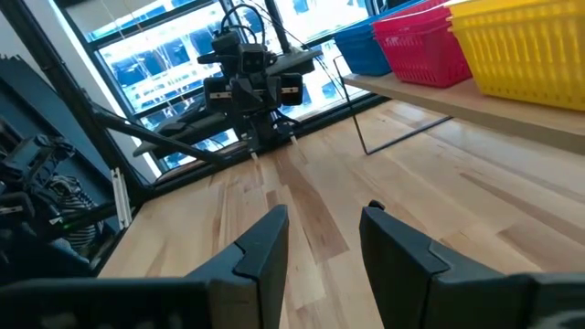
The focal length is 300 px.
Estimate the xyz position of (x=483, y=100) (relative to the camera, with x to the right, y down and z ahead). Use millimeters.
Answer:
(142, -50, 225)

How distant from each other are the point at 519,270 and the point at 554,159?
0.186 meters

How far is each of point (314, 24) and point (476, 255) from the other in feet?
9.461

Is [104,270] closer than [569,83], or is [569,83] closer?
[569,83]

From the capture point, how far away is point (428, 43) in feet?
0.854

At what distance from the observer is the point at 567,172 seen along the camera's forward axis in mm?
332

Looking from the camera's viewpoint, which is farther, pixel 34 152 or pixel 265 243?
pixel 34 152

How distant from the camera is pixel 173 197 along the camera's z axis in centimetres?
69.8

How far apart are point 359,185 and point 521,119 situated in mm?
285

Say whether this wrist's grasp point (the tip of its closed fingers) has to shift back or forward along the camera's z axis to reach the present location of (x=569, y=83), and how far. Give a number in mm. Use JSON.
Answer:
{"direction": "forward", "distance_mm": 50}

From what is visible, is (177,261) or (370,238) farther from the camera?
(177,261)

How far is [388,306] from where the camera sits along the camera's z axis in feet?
0.266

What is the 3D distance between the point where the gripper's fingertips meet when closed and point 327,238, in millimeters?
279

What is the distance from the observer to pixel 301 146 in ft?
2.269

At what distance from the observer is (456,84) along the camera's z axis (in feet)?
0.923

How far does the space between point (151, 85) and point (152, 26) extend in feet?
1.827

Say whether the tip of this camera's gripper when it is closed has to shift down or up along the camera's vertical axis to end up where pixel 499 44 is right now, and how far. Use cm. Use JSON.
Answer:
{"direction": "up", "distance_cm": 9.4}

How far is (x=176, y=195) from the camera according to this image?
701mm

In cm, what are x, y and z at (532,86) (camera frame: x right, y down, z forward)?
(14.5, -4.9, 18.2)

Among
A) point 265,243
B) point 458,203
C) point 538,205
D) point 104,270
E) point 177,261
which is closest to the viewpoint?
point 265,243

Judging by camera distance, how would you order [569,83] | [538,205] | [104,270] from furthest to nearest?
[104,270], [538,205], [569,83]

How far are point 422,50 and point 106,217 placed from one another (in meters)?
0.797

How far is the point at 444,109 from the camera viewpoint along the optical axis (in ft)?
0.829

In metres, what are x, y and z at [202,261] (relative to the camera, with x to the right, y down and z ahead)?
(-0.138, 0.139, 0.428)

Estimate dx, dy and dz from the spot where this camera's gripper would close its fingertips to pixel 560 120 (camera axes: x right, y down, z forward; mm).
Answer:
(138, -44, 58)

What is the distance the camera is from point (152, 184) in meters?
0.779

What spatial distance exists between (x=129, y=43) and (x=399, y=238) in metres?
3.404
